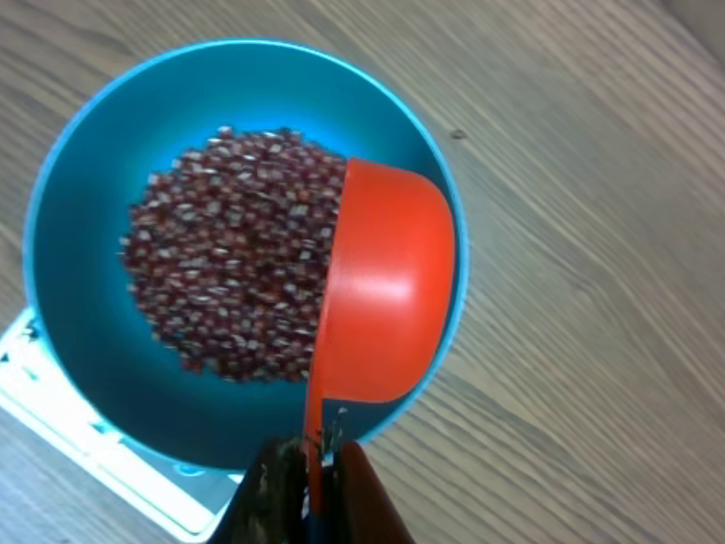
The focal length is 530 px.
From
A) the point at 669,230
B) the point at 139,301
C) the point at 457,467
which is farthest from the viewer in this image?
the point at 669,230

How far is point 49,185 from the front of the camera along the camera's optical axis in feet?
0.608

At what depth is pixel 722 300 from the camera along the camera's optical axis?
0.352m

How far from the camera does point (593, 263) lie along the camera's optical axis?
33.5 cm

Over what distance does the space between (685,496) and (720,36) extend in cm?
29.1

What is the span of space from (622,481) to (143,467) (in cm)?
29.0

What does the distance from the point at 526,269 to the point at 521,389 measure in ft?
0.240

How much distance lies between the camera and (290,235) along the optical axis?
244 millimetres

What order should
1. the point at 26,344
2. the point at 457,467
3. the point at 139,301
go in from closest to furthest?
the point at 139,301 → the point at 26,344 → the point at 457,467

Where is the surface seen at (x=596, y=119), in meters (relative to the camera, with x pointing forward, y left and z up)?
(0.334, -0.144, 0.095)

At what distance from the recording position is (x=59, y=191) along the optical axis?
19.1 centimetres

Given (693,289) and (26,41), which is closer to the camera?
(26,41)

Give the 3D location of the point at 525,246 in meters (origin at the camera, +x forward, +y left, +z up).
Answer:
(0.327, -0.098, 0.015)

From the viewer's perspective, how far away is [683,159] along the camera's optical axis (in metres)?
0.346

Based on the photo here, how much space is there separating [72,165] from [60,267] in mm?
40

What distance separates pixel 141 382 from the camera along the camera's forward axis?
0.219 meters

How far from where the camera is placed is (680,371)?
347 mm

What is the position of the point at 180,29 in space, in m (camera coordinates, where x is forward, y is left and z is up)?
(0.288, 0.103, 0.136)

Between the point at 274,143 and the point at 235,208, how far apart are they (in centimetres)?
3.6

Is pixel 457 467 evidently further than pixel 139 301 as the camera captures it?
Yes

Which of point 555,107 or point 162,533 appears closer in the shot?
point 162,533

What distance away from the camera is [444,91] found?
1.038 feet

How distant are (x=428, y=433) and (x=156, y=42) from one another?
0.274m
